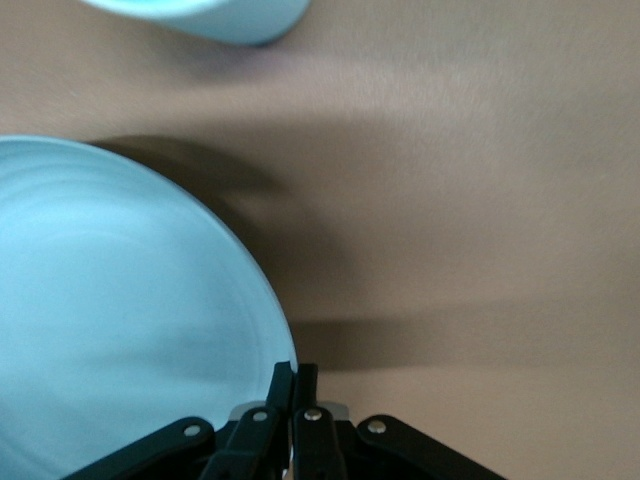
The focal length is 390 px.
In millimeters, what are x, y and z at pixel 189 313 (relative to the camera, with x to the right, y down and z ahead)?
(-62, 33, 180)

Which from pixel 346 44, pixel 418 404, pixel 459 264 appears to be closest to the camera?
pixel 346 44

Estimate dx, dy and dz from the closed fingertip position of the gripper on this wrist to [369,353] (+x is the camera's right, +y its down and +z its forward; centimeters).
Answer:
(3.4, -0.5, 2.4)

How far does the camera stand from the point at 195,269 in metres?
0.171

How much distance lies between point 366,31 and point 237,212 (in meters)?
0.091

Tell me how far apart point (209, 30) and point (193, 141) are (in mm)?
58

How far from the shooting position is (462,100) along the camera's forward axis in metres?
0.154

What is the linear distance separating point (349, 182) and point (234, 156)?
5.0 centimetres

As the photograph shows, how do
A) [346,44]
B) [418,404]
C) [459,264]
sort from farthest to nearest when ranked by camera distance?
[418,404]
[459,264]
[346,44]

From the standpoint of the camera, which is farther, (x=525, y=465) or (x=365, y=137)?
(x=525, y=465)

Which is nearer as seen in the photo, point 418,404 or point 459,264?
point 459,264

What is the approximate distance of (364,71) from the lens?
0.153 m

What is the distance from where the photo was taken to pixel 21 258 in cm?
17.7

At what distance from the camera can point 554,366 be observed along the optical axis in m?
0.184

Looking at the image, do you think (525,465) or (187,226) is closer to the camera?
(187,226)

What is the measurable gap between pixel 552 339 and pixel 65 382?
0.241m

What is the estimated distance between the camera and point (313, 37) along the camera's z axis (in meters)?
0.151

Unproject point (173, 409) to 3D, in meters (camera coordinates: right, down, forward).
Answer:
(-0.075, 0.085, 0.194)

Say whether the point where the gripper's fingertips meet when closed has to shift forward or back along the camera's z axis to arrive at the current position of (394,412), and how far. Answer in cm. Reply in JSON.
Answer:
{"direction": "forward", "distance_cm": 3.3}

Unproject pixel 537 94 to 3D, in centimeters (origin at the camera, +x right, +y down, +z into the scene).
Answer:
(8.5, -5.8, 15.2)

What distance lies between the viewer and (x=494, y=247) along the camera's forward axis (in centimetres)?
17.0

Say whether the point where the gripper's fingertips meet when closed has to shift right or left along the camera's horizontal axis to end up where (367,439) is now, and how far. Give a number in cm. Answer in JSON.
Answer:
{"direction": "right", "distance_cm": 2.3}

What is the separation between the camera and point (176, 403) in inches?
7.59

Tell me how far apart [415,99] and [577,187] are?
78 mm

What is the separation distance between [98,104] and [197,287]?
8.8 cm

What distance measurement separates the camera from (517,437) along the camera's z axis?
0.197 m

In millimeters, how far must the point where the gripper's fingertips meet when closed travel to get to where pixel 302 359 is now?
27
